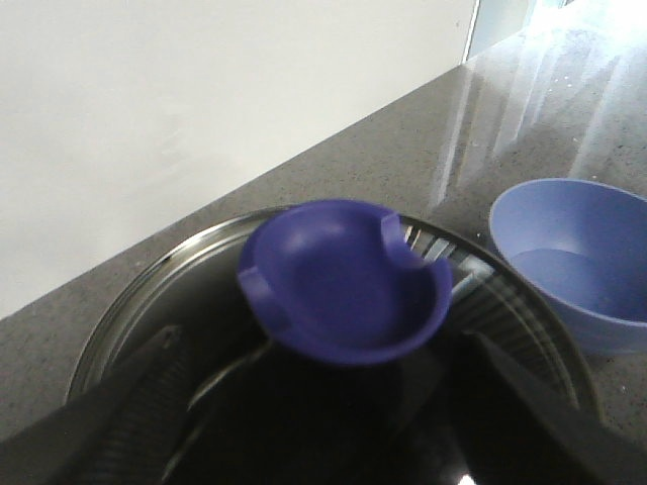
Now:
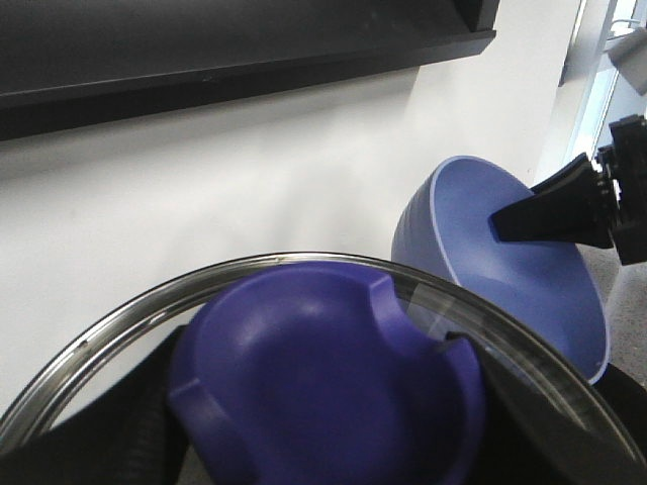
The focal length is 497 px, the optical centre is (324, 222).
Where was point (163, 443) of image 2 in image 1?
on the gripper
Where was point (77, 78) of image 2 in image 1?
out of view
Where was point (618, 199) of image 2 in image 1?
out of view
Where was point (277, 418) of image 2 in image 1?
moved
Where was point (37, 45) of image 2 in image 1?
out of view
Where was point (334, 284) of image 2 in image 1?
moved
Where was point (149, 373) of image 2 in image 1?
on the gripper
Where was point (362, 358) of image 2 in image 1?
moved
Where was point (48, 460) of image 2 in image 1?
on the gripper
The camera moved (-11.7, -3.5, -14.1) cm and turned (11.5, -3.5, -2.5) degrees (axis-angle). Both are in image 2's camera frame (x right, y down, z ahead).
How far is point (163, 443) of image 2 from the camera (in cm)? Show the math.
Same point in image 1: it moves with the camera, so can't triangulate
Estimated depth ~ 10.3 cm
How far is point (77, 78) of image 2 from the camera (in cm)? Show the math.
Same point in image 1: out of view, so can't triangulate
Estimated depth ~ 24.1 cm
